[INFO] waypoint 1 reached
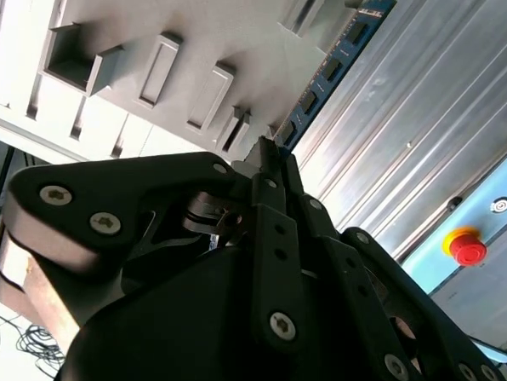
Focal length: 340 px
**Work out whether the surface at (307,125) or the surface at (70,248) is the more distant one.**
surface at (307,125)

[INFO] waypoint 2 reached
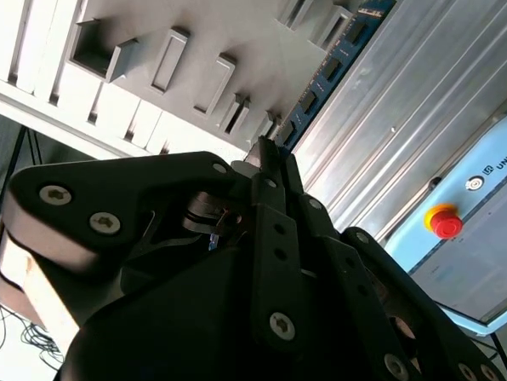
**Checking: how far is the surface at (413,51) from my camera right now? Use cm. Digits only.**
31.3

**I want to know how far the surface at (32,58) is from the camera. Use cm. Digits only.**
31.1

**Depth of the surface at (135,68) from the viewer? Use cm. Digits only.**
31.0

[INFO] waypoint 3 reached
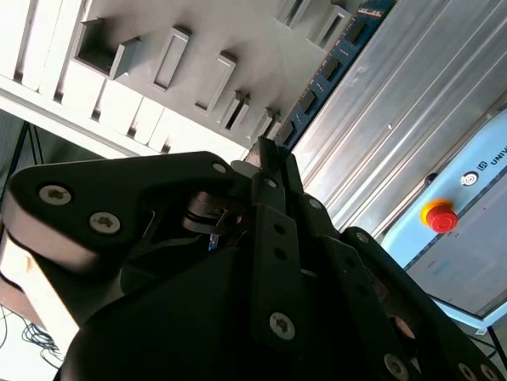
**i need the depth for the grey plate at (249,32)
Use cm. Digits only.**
30.4

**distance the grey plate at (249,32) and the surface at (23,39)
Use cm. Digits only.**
21.4

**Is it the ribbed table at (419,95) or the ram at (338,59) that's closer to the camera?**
ram

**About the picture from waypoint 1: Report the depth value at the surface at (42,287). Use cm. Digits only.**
7.2

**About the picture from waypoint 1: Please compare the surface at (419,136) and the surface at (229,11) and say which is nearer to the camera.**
surface at (229,11)

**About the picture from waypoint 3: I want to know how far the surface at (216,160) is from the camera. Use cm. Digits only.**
12.2

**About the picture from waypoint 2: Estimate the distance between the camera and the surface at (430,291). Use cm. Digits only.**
43.2

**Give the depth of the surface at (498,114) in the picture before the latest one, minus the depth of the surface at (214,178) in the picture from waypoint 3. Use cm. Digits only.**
23.2

